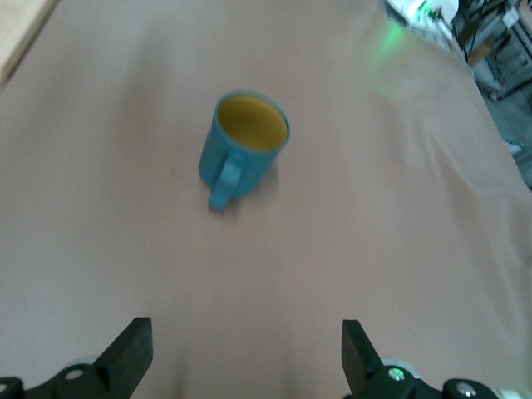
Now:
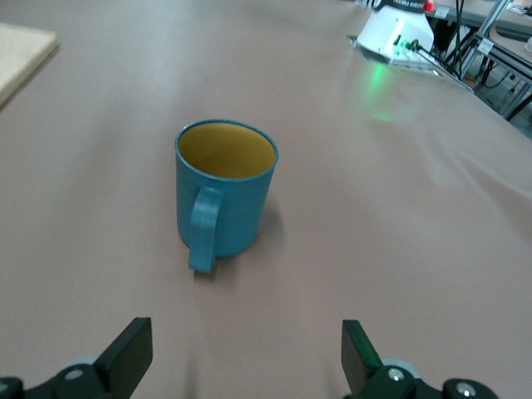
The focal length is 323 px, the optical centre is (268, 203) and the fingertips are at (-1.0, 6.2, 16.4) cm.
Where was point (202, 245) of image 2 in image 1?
[223, 191]
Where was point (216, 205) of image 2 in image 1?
[239, 169]
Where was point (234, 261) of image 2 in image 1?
[238, 201]
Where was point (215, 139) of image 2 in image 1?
[243, 108]
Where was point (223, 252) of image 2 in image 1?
[234, 195]
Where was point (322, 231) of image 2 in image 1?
[308, 189]
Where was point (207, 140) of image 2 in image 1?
[237, 109]
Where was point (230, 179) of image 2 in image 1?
[252, 151]
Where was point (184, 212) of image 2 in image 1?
[210, 161]
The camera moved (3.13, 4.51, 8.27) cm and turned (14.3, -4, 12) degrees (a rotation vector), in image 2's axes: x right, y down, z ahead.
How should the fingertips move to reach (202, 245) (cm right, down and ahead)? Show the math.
In image 1: (223, 191)
Lens distortion: small
Corrected for the turn = (223, 191) rotated by (-14.3, 4, -12) degrees = (252, 279)
Shift in x = 252 - 202 = 50 px
Pixels from centre = 252 - 268 = -16 px
Depth = (focal length * move right - pixels from centre * move ahead) / shift = (323 * 3.13 - (-16) * 8.27) / 50 = (1010.99 - (-132.32)) / 50 = 1143.31 / 50 = 22.9 cm
Right of the camera = (x - centre x) * depth / focal length = (202 - 268) * 22.9 / 323 = -4.7 cm
Down from the camera = (y - centre y) * depth / focal length = (245 - 203) * 22.9 / 323 = 3.0 cm
Offset = (right, down, depth) - fingertips = (-4.7, 3.0, 22.9) - (-1.0, 6.2, 16.4) = (-3.7, -3.2, 6.5) cm
Between the fingers? no
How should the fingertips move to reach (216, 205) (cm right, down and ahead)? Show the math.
In image 1: (239, 169)
Lens distortion: small
Corrected for the turn = (239, 169) rotated by (-14.3, 4, -12) degrees = (263, 254)
Shift in y = 254 - 205 = 49 px
Pixels from centre = 254 - 203 = 51 px
Depth = (focal length * move down - pixels from centre * move ahead) / shift = (323 * 4.51 - 51 * 8.27) / 49 = (1456.73 - 421.77) / 49 = 1034.96 / 49 = 21.1 cm
Right of the camera = (x - centre x) * depth / focal length = (216 - 268) * 21.1 / 323 = -3.4 cm
Down from the camera = (y - centre y) * depth / focal length = (205 - 203) * 21.1 / 323 = 0.1 cm
Offset = (right, down, depth) - fingertips = (-3.4, 0.1, 21.1) - (-1.0, 6.2, 16.4) = (-2.4, -6.1, 4.7) cm
Between the fingers? no
